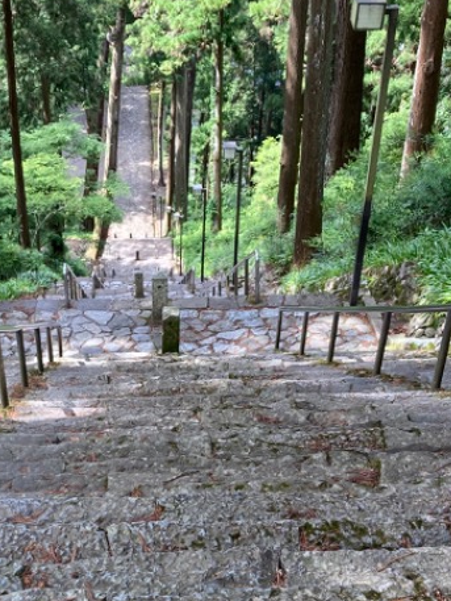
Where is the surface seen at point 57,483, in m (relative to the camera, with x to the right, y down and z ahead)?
(-0.86, 0.93, 3.63)

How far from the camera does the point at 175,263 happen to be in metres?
34.5

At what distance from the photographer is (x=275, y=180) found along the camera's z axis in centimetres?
2961

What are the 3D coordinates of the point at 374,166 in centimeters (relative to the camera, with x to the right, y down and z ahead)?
(163, -144, 927)

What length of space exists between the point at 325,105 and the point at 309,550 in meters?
12.6

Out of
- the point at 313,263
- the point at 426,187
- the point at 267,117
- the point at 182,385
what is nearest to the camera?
the point at 182,385

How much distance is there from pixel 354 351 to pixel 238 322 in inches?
150

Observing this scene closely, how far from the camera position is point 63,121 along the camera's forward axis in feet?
92.1

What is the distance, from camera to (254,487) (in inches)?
131

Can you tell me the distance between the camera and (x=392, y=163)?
17730 millimetres

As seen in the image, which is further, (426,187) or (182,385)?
(426,187)

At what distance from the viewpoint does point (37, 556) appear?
250 centimetres

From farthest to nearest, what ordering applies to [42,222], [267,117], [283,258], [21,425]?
1. [267,117]
2. [42,222]
3. [283,258]
4. [21,425]

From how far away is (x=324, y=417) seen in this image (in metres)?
5.44

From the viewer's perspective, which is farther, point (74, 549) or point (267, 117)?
point (267, 117)

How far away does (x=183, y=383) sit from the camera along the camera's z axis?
7.86m

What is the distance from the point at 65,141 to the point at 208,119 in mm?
22264

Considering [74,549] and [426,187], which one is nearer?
[74,549]

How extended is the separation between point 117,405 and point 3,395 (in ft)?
3.33

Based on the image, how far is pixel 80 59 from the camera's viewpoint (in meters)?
28.6

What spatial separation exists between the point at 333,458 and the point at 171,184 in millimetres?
35378

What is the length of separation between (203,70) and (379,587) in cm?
4237

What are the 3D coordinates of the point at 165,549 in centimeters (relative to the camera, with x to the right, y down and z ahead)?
(-22, 93, 266)
